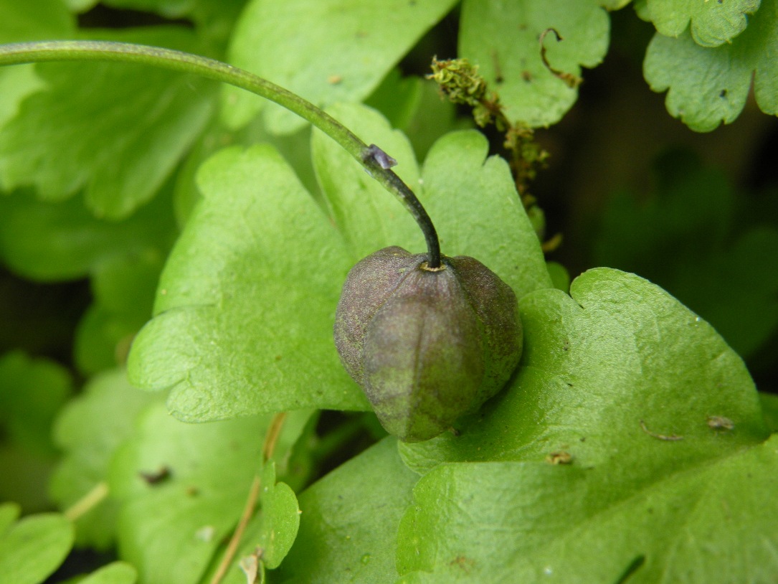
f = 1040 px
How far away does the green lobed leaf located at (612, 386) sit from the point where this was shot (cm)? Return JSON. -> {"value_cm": 4.1}
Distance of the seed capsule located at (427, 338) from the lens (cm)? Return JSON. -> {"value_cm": 3.9}
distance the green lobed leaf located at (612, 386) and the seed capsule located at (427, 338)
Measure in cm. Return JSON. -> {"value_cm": 0.8}
